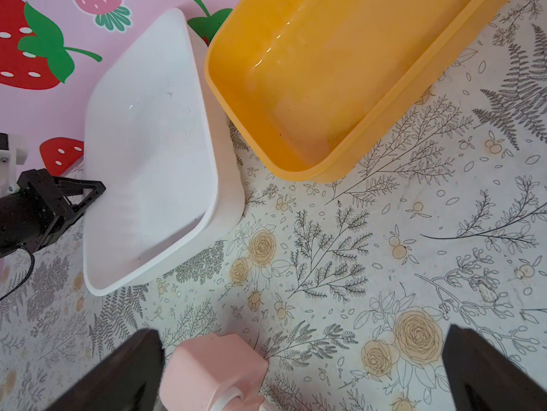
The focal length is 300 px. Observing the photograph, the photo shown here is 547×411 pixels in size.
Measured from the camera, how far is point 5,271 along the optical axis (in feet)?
2.523

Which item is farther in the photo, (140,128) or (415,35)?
(140,128)

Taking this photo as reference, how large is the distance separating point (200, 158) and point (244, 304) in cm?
21.2

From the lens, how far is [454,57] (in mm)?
247

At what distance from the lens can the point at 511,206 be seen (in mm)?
225

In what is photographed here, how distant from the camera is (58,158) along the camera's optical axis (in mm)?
717

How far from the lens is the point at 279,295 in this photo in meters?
0.335

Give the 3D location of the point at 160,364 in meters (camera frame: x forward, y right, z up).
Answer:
(0.102, -0.035, -0.046)

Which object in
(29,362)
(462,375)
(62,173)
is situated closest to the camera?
(462,375)

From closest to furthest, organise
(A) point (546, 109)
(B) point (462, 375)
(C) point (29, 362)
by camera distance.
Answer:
(B) point (462, 375) → (A) point (546, 109) → (C) point (29, 362)

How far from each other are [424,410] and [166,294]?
33.3 centimetres

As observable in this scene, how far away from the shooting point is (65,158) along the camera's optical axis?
0.721 meters

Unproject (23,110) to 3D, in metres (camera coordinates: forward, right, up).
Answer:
(0.590, -0.461, 0.166)

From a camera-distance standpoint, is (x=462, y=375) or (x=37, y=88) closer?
(x=462, y=375)

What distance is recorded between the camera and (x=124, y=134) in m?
0.597

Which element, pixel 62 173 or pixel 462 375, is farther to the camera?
pixel 62 173

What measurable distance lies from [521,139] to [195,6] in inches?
19.03

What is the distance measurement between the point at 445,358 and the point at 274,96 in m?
0.348

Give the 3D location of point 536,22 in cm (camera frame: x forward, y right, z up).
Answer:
(23.2, 23.3, 15.0)

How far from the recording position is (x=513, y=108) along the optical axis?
23.3 cm

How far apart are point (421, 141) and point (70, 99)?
2.046ft

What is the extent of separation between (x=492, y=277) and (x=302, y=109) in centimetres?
25.2

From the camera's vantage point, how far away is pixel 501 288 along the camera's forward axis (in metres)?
0.221
